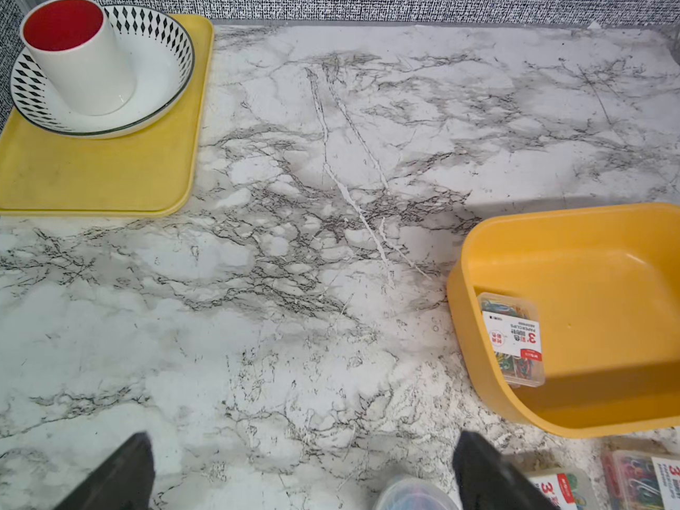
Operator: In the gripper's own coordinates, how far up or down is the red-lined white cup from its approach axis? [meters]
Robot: 0.114 up
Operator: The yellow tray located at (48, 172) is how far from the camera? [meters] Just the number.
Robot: 0.377
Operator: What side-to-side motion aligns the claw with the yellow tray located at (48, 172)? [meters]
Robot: 0.270 left
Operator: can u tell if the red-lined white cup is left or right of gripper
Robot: left
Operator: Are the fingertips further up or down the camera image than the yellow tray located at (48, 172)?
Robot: down
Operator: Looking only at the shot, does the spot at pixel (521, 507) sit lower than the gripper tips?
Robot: yes
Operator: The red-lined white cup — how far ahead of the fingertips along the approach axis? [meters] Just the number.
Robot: 0.358
